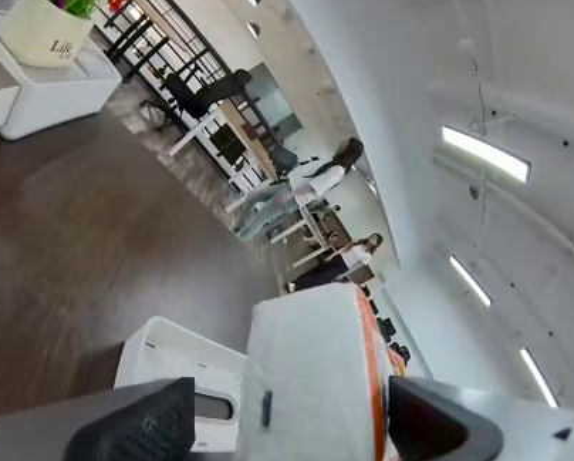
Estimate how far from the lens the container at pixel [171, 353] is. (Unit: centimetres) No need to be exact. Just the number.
22

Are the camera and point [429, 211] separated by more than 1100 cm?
No.

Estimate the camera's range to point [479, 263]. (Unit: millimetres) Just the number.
3386

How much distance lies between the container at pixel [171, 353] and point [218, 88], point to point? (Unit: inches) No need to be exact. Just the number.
108

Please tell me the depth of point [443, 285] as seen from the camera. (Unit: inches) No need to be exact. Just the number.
171

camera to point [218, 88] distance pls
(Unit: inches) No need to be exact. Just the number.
88

